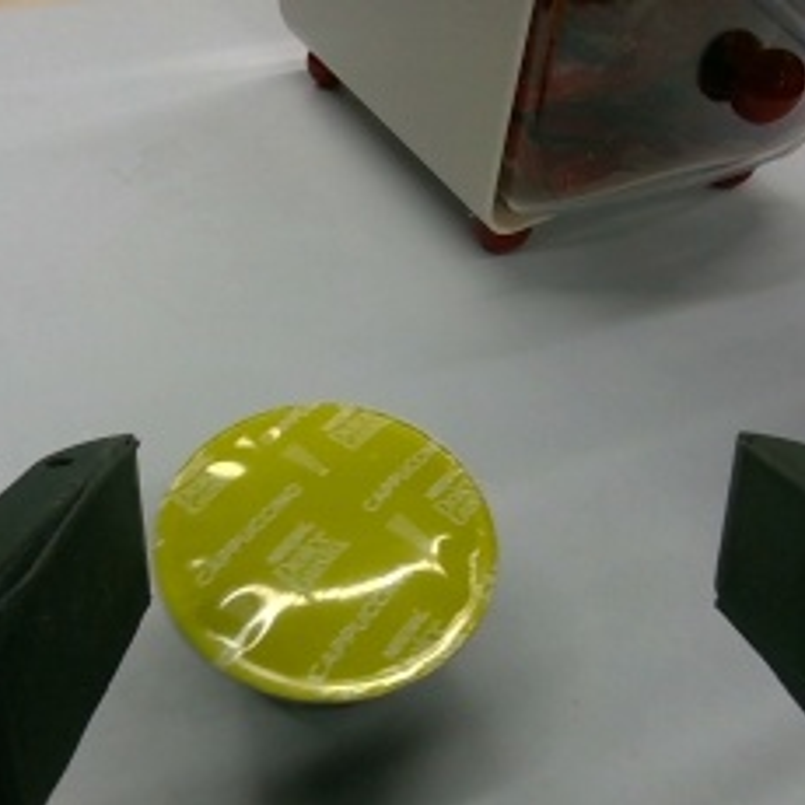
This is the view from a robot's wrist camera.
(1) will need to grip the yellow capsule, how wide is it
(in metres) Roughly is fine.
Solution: Approximately 0.05 meters
